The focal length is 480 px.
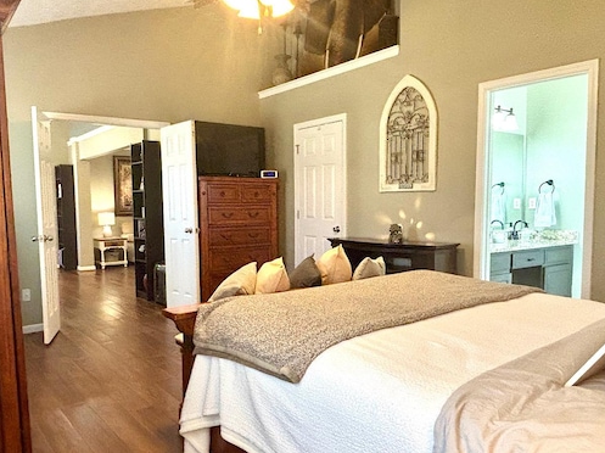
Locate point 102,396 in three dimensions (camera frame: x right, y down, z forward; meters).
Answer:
(-1.31, 1.11, 3.05)

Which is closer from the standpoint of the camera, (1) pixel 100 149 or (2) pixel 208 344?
(2) pixel 208 344

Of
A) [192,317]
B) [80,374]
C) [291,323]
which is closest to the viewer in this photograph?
[291,323]

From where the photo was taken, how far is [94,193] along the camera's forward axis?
9.80 metres

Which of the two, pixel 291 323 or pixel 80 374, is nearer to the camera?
pixel 291 323

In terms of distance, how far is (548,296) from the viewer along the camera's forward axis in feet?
7.80

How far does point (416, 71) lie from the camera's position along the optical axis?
4.57 metres

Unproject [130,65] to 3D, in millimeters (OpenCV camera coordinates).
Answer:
(-1910, -1788, 5302)

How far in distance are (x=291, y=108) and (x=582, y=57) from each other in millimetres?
3235

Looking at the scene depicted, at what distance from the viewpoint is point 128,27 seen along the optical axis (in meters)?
5.25

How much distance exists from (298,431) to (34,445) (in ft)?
5.74

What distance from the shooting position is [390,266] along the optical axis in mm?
4359

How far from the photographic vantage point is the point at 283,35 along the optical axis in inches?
252

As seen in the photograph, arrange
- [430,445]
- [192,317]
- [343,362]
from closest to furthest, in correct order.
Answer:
[430,445], [343,362], [192,317]

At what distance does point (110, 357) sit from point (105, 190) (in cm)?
692

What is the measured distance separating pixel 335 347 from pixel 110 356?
2965 mm

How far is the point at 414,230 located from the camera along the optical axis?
183 inches

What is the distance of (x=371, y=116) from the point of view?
16.4ft

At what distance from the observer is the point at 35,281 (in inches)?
185

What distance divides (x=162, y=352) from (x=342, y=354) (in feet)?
9.45

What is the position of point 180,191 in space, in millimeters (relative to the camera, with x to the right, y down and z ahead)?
(-1390, -393, 5415)

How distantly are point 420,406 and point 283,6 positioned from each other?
9.00ft

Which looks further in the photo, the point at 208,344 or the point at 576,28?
the point at 576,28
